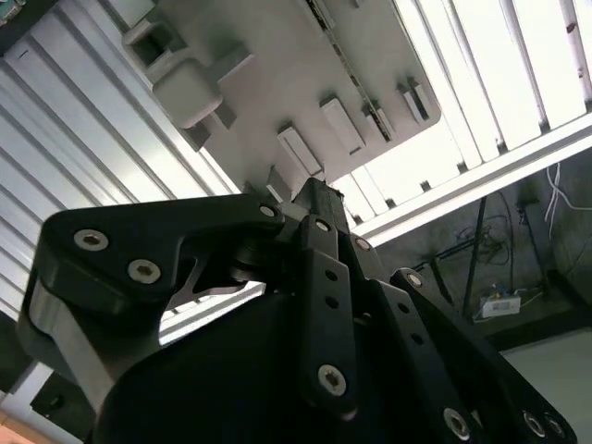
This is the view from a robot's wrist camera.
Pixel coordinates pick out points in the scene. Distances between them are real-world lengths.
* **straight-line distance the spot at (251, 37) to the spot at (419, 127):** 171 millimetres
* **straight-line distance the spot at (450, 33) to the spot at (437, 404):** 322 millimetres
* **straight-line distance the spot at (428, 380) to the spot at (421, 69):** 303 millimetres
* **depth of the spot at (421, 69):** 316 millimetres
* **the spot at (428, 380) distance from lens:** 74 millimetres
* **the spot at (333, 19) z-depth:** 297 millimetres
* **the spot at (251, 37) depth (from camera):** 308 millimetres
